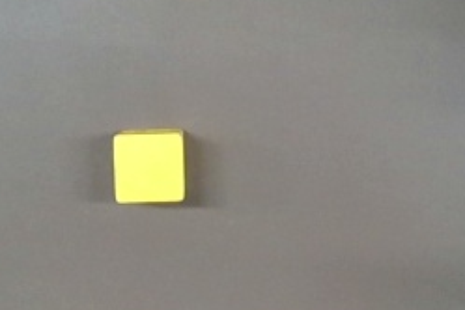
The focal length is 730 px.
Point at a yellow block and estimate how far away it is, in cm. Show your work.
Pixel: (148, 155)
Edge pixels: (149, 131), (149, 202)
Size in the image = 202 - 131 = 71 px
Physical size ≈ 5.1 cm
Distance from the camera = focal length × physical size / size in the image = 730 × 5.1 / 71 = 52.4 cm
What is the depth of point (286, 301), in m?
0.59
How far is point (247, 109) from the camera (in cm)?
56.0
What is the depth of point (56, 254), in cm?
58.3
